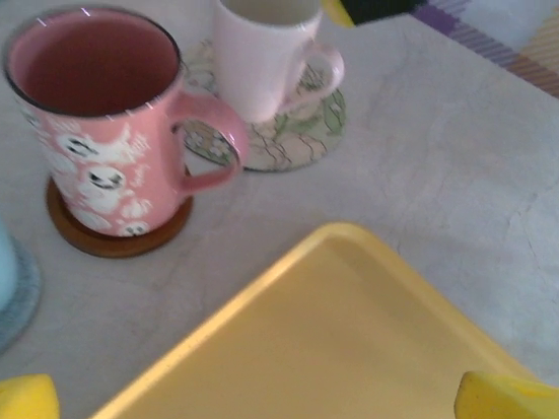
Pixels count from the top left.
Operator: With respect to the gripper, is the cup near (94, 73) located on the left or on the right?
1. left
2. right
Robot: 1
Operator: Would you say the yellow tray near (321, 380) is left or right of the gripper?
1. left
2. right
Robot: 2
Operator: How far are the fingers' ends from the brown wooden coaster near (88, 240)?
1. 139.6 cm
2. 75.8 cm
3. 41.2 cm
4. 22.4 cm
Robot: 4
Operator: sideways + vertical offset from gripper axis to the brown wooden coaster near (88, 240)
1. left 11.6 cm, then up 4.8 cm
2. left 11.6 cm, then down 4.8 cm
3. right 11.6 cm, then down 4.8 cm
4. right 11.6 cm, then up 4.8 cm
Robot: 2
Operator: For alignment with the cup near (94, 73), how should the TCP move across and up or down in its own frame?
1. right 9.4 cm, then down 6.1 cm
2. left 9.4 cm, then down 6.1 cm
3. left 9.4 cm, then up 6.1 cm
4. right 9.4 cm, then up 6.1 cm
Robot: 3
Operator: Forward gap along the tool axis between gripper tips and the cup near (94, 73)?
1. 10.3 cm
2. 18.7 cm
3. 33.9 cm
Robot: 2
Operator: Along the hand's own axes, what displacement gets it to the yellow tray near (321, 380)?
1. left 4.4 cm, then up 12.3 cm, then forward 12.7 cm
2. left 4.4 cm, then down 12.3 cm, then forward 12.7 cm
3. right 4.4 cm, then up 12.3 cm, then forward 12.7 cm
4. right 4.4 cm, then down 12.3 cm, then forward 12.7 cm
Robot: 4
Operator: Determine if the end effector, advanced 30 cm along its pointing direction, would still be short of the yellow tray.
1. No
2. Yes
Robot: 1
